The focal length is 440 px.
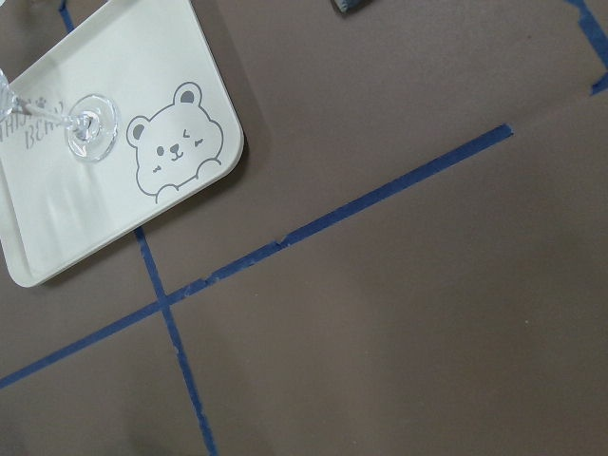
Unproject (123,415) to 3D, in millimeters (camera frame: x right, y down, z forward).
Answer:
(-174, 181, 419)

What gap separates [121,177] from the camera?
434 millimetres

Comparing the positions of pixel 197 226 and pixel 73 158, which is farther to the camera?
pixel 73 158

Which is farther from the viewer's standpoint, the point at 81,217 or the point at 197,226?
the point at 81,217

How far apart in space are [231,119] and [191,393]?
24.7 centimetres

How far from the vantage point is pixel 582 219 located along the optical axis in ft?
0.94

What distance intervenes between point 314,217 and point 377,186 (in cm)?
5.6

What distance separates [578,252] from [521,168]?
66 mm

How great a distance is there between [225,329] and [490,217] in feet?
0.77

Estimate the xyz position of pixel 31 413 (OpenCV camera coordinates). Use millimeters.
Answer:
(-290, 199, 464)

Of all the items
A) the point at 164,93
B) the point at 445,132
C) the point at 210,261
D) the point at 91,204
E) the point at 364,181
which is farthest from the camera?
the point at 91,204

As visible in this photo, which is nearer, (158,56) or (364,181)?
(364,181)

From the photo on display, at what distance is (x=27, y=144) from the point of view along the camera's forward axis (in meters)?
0.49

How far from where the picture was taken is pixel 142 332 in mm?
415

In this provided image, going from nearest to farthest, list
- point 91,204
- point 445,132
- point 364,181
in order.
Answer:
point 445,132
point 364,181
point 91,204

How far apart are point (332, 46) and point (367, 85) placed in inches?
1.85

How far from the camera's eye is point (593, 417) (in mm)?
279

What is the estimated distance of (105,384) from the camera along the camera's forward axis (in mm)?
429

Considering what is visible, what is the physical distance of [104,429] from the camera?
0.43 meters

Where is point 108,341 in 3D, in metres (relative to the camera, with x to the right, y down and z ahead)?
(-0.192, 0.113, 0.430)

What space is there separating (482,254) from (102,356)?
0.36m

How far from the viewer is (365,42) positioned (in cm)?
35.0

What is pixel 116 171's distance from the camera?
43.6cm
